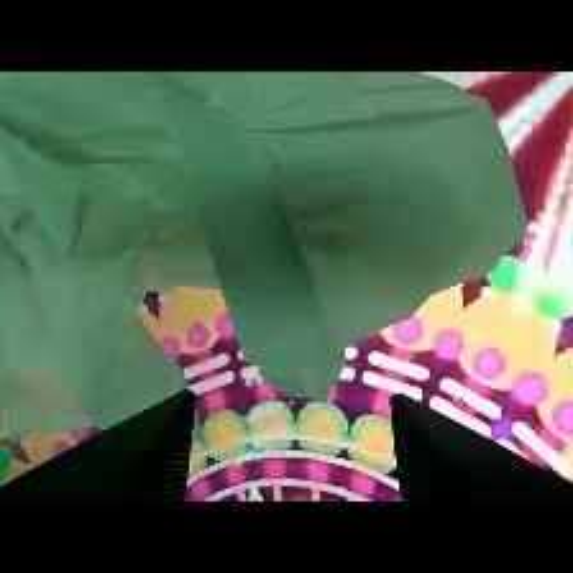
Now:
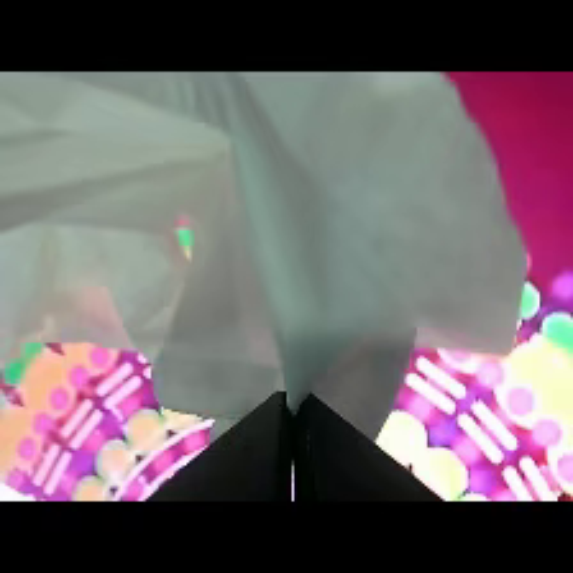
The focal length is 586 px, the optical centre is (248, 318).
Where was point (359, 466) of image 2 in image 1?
on the gripper
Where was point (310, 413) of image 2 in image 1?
on the gripper
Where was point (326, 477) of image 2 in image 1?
on the gripper
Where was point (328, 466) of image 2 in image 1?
on the gripper
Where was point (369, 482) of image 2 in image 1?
on the gripper
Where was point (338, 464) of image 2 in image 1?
on the gripper
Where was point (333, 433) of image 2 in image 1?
on the gripper
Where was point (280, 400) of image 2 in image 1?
on the gripper
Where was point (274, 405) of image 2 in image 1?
on the gripper
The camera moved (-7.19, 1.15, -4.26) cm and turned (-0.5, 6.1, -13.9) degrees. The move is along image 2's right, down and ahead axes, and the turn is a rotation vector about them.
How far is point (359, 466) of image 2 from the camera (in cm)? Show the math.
Same point in image 1: it moves with the camera, so can't triangulate
Depth: about 11.3 cm
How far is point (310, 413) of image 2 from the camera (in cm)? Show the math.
Same point in image 1: it moves with the camera, so can't triangulate
Depth: about 14.6 cm
